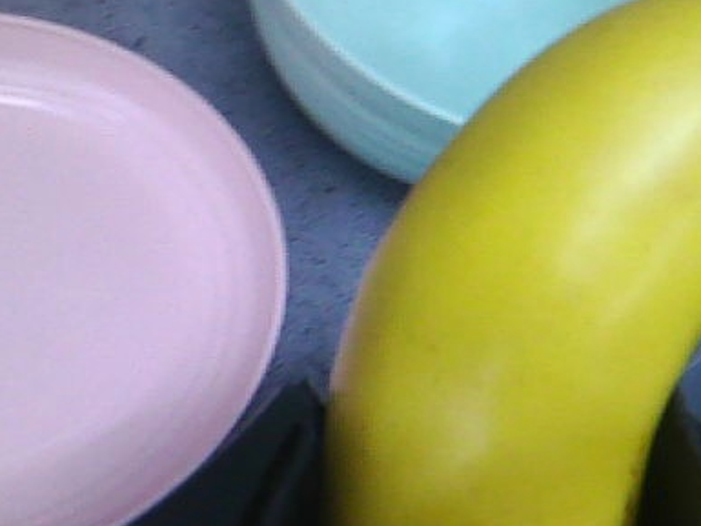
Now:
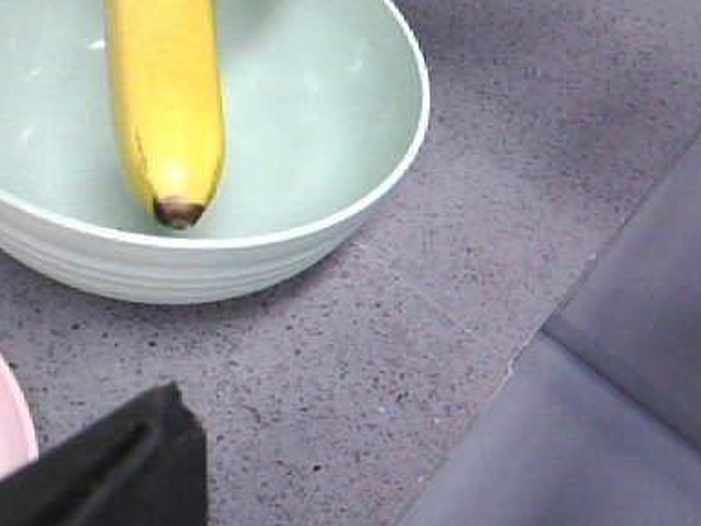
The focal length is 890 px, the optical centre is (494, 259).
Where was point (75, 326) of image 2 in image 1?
[329, 189]
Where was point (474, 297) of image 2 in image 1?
hidden
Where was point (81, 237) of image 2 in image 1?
[382, 98]
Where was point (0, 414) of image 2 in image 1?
[259, 248]
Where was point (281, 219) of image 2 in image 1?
hidden
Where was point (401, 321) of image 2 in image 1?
hidden
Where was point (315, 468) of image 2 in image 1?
hidden
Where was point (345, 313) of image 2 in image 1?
hidden
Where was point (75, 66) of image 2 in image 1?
out of view
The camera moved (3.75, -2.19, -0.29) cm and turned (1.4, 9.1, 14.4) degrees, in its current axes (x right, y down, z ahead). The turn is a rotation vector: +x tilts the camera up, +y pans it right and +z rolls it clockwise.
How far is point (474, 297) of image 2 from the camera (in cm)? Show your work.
Match in image 1: hidden, so can't triangulate
Estimated depth ≈ 43.7 cm
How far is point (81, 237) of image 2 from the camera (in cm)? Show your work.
Match in image 1: (382, 98)
Lens distortion: small
With the camera's turn undone = (382, 98) rotated by (-1.4, -9.1, -14.4) degrees = (201, 167)
Shift in x = 201 − 81 = 120 px
Pixels from centre = 201 − 494 = -293 px
Depth = (focal length × move right − pixels from centre × move ahead) ÷ shift = (890 × 3.75 − (-293) × (-0.29)) ÷ 120 = (3337.5 − 84.97) ÷ 120 = 3252.53 ÷ 120 = 27.1 cm
